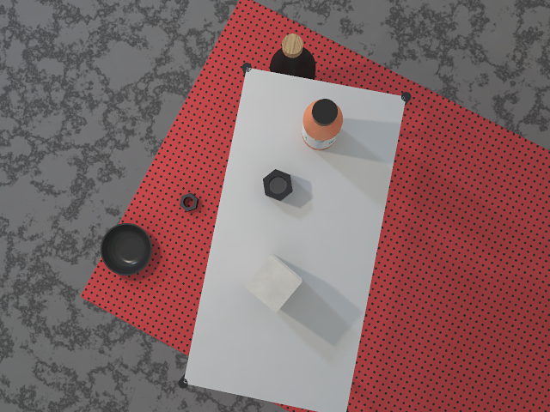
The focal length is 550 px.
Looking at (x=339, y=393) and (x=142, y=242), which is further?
(x=142, y=242)

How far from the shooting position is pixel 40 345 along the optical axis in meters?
1.918

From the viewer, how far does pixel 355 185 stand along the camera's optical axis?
77.4cm

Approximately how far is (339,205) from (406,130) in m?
0.376

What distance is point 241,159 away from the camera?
78.2 centimetres

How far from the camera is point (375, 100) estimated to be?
778 mm

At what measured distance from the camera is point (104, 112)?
6.381 ft

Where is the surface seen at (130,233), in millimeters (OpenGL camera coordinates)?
(-286, -55, -1082)

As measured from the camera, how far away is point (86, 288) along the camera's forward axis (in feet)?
3.565

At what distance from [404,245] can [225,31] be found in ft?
1.818

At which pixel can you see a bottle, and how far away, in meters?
(321, 124), 0.636 meters

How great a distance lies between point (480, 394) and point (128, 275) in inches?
28.07

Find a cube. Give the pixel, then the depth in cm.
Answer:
(274, 283), 71.9 cm

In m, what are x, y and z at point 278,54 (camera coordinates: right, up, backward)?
(0.005, 0.243, -0.880)

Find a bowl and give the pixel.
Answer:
(125,249)

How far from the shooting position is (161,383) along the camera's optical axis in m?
1.896

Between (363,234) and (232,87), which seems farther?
(232,87)

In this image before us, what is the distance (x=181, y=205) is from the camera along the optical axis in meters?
1.069

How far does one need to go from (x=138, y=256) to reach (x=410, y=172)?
558 mm

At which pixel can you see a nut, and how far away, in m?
(183,200), 1.070 m
